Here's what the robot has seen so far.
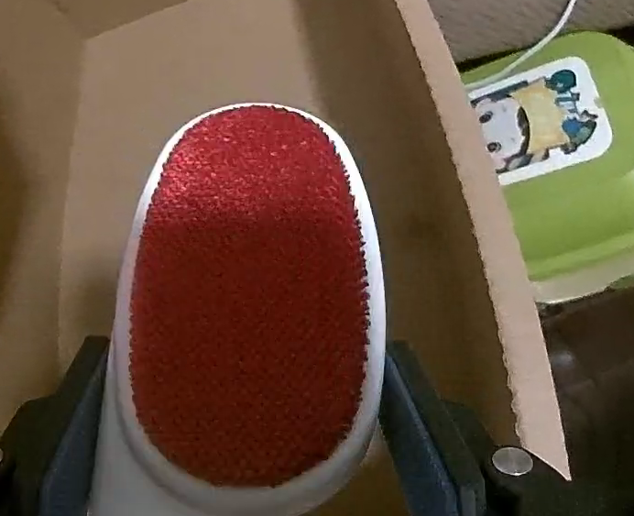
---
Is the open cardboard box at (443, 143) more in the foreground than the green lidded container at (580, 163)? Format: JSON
{"estimate": true}

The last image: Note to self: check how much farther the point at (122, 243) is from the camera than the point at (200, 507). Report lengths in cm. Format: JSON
{"estimate_cm": 23.0}

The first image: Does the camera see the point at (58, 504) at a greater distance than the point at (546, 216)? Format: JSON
{"estimate": false}

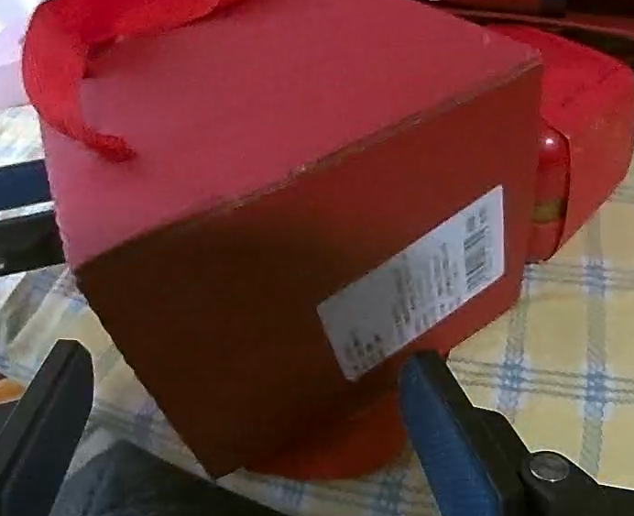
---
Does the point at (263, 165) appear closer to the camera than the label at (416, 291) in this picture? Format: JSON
{"estimate": true}

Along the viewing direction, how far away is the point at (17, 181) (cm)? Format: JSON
{"estimate_cm": 20.8}

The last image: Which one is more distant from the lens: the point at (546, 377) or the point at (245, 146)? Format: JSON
{"estimate": "point at (546, 377)"}

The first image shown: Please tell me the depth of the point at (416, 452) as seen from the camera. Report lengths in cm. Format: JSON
{"estimate_cm": 9.1}

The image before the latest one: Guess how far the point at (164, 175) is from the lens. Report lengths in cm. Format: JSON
{"estimate_cm": 13.2}

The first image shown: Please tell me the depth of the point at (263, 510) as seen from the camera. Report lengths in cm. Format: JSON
{"estimate_cm": 9.1}

